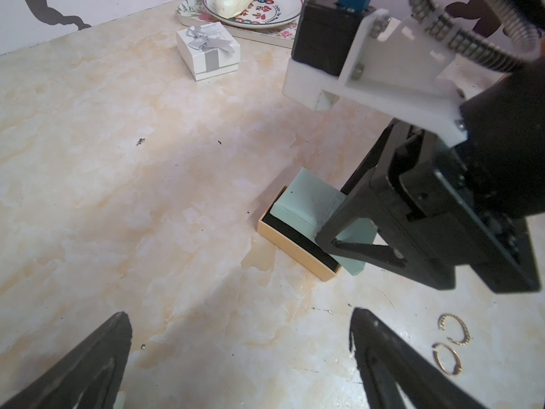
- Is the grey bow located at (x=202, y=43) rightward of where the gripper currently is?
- no
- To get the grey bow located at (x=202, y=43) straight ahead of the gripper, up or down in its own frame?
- Up.
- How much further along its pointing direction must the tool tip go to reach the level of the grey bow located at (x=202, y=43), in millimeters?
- Roughly 327 mm.
